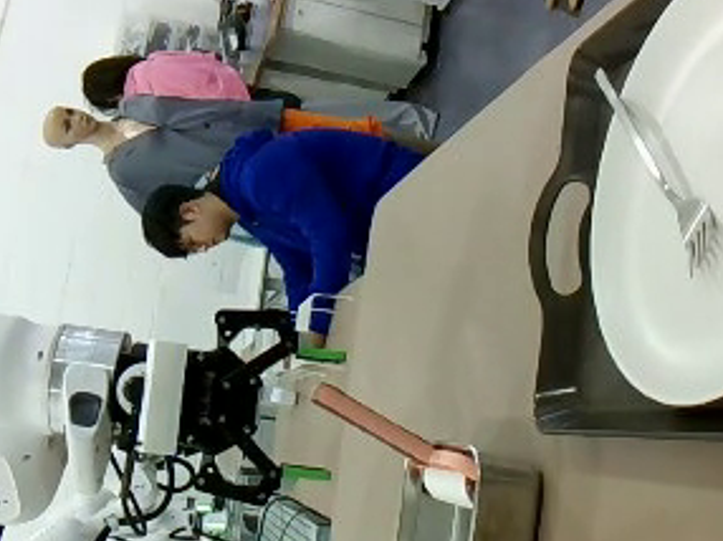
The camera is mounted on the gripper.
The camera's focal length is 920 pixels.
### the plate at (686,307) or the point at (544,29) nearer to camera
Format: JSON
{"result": "plate at (686,307)"}

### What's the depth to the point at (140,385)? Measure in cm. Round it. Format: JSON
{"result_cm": 63}

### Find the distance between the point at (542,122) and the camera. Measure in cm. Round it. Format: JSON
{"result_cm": 80}

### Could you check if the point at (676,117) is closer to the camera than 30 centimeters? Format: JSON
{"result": false}

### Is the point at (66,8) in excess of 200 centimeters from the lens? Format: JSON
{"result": true}

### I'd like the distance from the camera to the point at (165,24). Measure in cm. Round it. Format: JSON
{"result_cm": 455}

